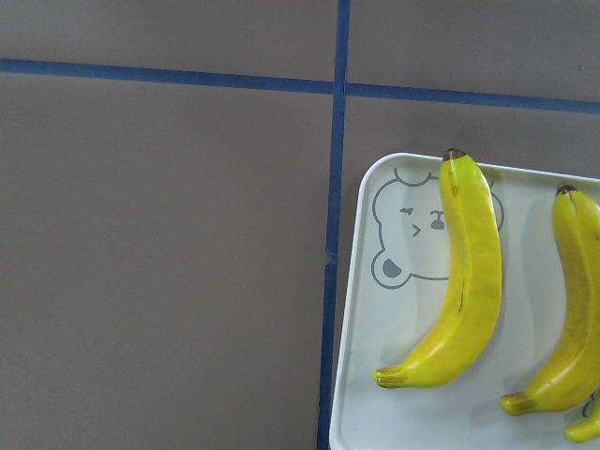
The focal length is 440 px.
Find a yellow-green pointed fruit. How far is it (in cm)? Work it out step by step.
Position in the image: (461, 333)
Endpoints: (422, 387), (488, 184)
Size in pixels = √((488 - 422)² + (387 - 184)²) = 213 px
Real size ≈ 16.5 cm
Depth = focal length × real size / size in pixels = 440 × 16.5 / 213 = 34.1 cm
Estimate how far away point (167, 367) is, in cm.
34.7
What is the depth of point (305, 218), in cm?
35.0
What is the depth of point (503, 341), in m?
0.374
